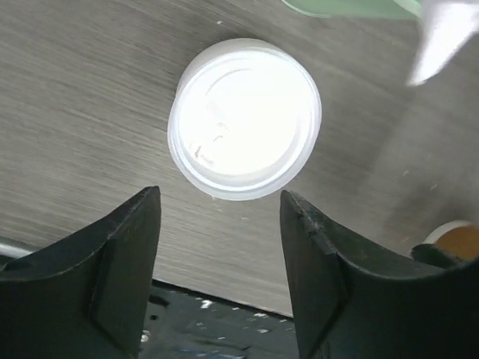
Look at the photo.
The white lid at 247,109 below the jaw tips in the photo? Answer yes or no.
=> no
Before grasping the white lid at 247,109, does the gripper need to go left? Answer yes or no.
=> no
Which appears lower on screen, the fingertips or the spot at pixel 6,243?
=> the spot at pixel 6,243
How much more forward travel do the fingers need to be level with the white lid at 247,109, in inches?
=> 3.4 inches
